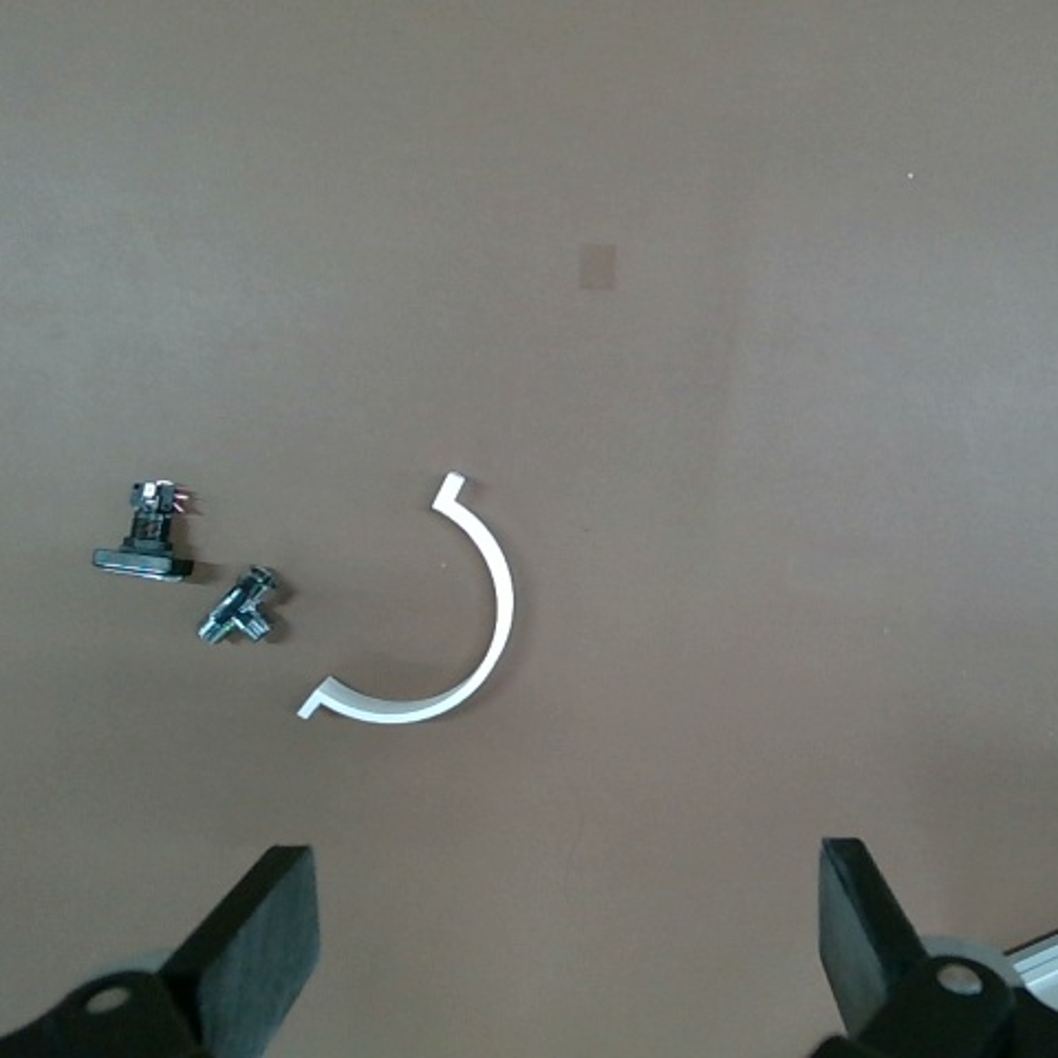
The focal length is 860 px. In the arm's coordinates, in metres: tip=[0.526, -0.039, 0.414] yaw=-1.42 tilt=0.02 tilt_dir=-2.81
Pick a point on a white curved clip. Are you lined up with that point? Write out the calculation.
White curved clip: pixel (378, 710)
Going straight down, the gripper lands at: (609, 564)
Error right in the picture ~ -0.160 m
Error up in the picture ~ -0.095 m
Picture right, in the arm's axes = (cos(yaw), sin(yaw)) = (cos(-1.42), sin(-1.42)) = (0.150, -0.989)
Picture up, in the arm's axes = (-sin(yaw), cos(yaw)) = (0.989, 0.150)
Move = error right * picture right + error up * picture up = -0.160 * (0.150, -0.989) + (-0.095) * (0.989, 0.150) = (-0.118, 0.144) m
Goal = tip + move = (0.526, -0.039) + (-0.118, 0.144) = (0.408, 0.105) m
Length of the move = sqrt((-0.118)**2 + 0.144**2) = 0.186 m
Lined up (within 0.02 m)? 0.186 >= 0.02, so no
